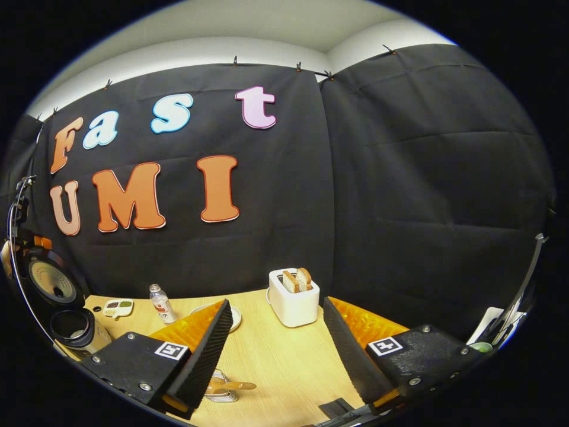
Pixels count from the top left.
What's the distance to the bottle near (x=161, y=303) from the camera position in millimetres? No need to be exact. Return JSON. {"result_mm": 457}
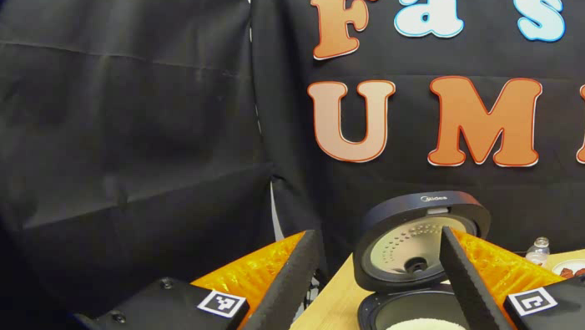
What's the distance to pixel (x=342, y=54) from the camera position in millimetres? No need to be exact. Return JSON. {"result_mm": 838}
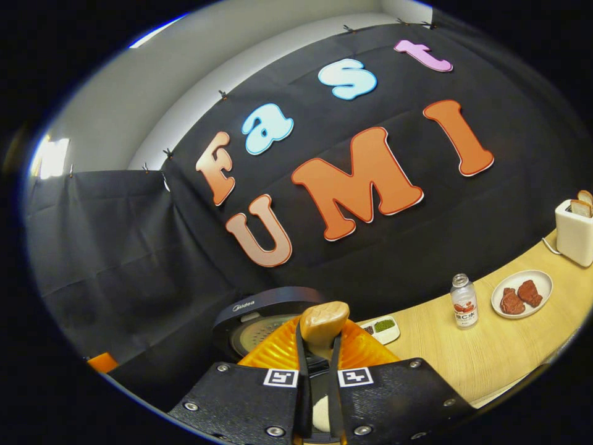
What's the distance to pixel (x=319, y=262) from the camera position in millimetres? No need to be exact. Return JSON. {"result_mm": 712}
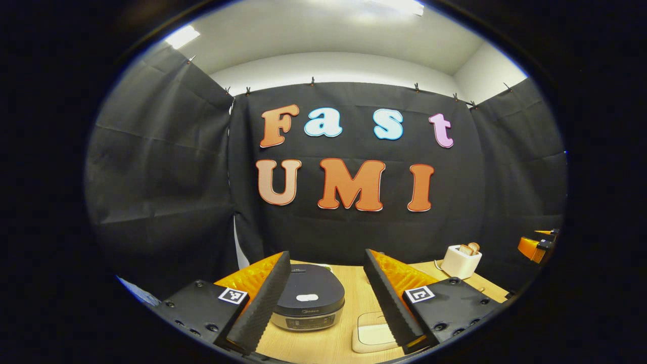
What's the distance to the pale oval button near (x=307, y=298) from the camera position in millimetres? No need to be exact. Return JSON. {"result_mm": 317}
